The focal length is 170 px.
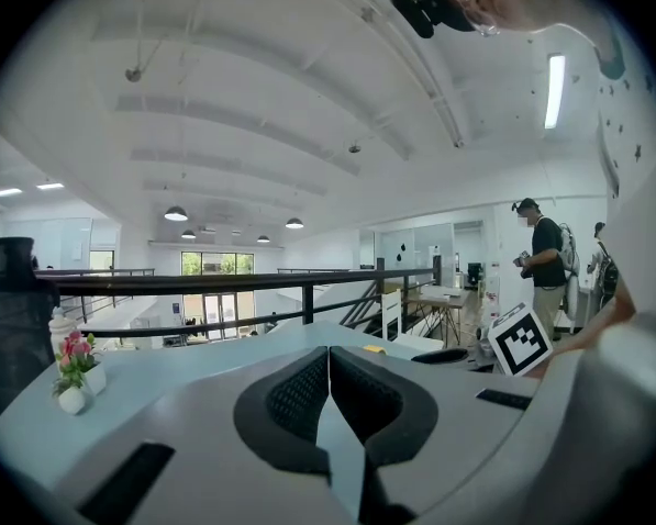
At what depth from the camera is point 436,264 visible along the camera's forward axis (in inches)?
116.09

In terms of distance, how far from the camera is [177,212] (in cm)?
266.1

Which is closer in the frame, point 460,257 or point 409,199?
point 409,199

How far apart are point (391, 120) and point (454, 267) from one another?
403.9 cm

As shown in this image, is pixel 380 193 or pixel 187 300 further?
pixel 187 300

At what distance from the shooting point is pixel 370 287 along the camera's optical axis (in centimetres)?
379.9

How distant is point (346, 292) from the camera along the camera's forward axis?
3.242m

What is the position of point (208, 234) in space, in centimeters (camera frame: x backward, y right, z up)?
(-518.9, -432.2, 103.1)

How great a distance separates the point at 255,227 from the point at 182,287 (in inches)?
242.62

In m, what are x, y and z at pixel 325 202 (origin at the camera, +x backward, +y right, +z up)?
(-5.527, -0.072, 2.064)

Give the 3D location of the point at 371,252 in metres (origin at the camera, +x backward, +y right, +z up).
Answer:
(-5.678, 1.531, 0.366)

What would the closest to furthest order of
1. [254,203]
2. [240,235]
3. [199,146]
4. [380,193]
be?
[199,146]
[380,193]
[254,203]
[240,235]

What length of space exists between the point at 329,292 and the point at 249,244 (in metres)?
4.485

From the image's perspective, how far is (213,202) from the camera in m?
4.507

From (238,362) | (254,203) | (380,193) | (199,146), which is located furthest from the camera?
(254,203)

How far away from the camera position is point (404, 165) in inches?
138.46

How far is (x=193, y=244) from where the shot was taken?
4825mm

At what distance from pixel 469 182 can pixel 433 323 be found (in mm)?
2757

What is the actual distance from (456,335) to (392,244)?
161.11 inches

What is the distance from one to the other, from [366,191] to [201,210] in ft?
17.207

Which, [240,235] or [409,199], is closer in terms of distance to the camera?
[409,199]

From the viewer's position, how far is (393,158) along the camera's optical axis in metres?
3.565

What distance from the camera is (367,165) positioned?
399.5 cm
